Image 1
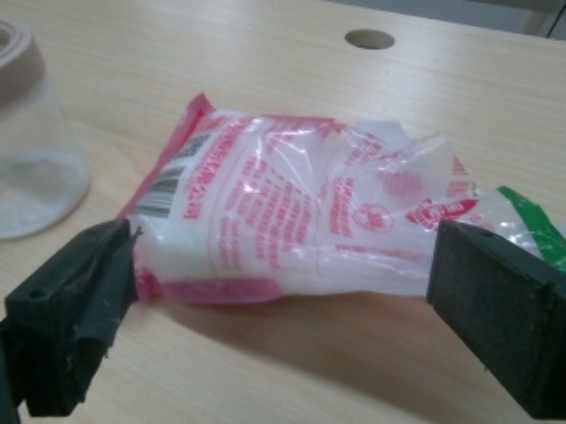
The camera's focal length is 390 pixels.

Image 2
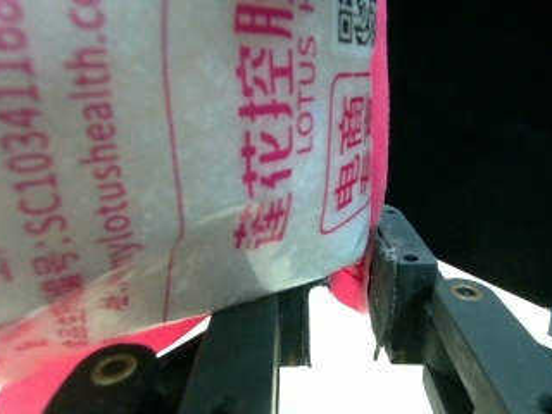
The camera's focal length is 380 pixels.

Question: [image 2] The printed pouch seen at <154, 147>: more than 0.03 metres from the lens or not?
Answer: Yes

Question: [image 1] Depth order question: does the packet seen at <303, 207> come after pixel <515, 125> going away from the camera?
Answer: No

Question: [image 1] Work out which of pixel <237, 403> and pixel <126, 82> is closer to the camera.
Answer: Pixel <237, 403> is closest.

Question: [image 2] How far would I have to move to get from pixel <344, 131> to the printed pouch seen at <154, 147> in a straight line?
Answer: Just about 0.032 metres.

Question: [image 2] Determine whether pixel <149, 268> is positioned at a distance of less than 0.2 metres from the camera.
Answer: Yes

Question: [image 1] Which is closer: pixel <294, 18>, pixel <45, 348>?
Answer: Pixel <45, 348> is the nearer one.

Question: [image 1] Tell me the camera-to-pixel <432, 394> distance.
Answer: Close to 0.164 metres.

